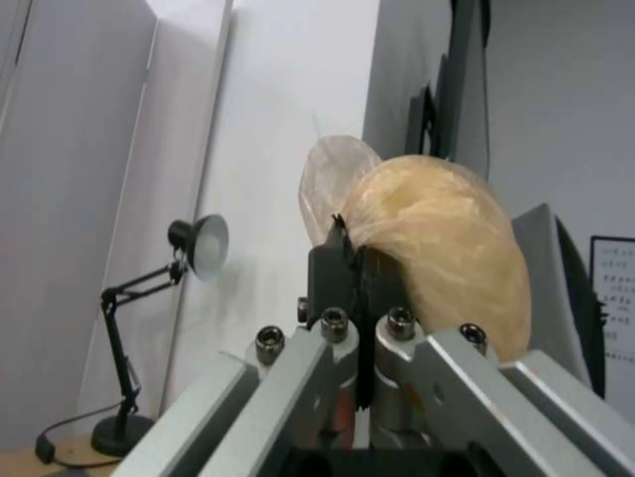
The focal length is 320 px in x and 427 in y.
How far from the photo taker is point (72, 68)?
3.189ft

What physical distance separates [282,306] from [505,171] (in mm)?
2625

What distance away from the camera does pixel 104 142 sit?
1.09 meters

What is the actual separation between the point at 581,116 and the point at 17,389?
11.473 ft

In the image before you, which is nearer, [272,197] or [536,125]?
[272,197]

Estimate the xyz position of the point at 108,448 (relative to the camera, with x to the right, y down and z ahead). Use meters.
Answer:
(-0.478, 0.353, 0.721)

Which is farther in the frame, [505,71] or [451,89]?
[505,71]

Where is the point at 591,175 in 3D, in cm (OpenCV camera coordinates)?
(207.5, -36.0, 246.2)

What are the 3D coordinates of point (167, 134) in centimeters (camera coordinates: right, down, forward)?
(-52.4, -26.8, 109.9)

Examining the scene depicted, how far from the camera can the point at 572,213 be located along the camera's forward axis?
98.44 inches

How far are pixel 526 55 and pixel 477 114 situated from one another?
7.888 feet

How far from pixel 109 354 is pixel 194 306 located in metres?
0.37

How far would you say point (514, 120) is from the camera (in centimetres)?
276.4

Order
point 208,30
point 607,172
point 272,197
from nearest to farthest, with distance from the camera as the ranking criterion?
1. point 272,197
2. point 208,30
3. point 607,172

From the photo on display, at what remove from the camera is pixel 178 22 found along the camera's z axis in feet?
3.81

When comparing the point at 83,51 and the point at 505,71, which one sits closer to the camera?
the point at 83,51

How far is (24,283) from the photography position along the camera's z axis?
3.028 ft

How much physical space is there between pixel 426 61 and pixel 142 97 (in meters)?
1.04

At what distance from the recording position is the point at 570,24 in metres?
2.64

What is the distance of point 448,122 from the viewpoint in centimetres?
67.1

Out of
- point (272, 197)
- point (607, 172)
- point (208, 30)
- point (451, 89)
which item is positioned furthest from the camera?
point (607, 172)

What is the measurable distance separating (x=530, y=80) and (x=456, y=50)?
258.7cm

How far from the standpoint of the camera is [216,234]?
77.4cm
